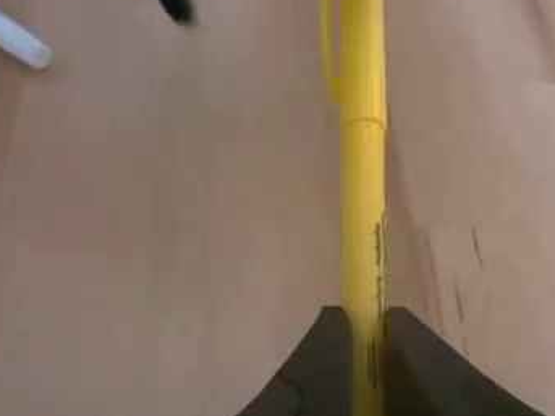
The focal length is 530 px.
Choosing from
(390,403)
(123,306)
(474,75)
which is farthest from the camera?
(474,75)

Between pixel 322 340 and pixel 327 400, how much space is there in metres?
0.02

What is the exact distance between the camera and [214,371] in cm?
13.7

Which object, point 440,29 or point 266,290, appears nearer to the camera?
point 266,290

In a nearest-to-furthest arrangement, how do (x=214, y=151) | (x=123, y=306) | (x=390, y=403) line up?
(x=390, y=403)
(x=123, y=306)
(x=214, y=151)

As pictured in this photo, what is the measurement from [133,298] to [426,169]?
0.340ft

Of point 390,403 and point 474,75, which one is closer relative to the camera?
point 390,403

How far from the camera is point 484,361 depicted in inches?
5.73

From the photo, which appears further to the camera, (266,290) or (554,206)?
(554,206)

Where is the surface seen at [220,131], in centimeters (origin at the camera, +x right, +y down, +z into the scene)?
(-1.8, -2.5, 17.7)

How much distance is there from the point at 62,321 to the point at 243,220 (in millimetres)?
57

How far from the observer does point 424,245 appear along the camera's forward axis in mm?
163

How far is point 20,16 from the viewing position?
0.632 ft

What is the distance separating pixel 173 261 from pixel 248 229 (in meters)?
0.02

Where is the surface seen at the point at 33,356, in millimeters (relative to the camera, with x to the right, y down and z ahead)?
(-62, 38, 135)

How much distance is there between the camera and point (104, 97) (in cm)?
17.9

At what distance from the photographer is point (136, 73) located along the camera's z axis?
0.608 ft

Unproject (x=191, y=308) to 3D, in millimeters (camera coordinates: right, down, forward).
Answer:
(-24, 28, 145)

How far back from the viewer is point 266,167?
6.74 inches

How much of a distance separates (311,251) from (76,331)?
6.8cm

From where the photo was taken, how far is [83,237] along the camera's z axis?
0.15 meters

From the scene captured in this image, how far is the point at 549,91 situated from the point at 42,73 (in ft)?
0.61

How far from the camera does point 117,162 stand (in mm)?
167
